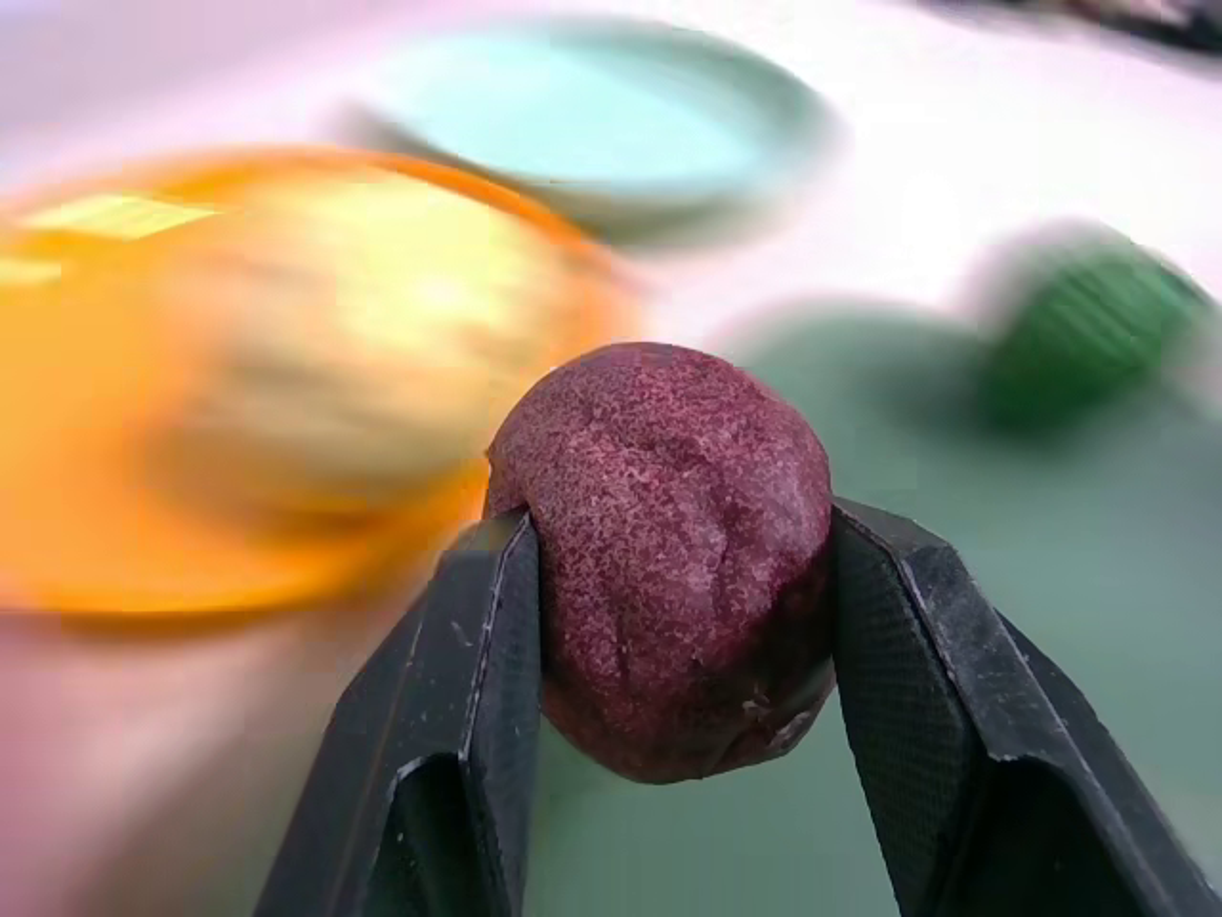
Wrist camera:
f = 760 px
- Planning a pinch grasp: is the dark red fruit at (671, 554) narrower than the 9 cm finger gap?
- yep
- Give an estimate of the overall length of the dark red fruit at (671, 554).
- It's about 6.0 cm long.
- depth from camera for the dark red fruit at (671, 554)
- Somewhere near 8.9 cm.
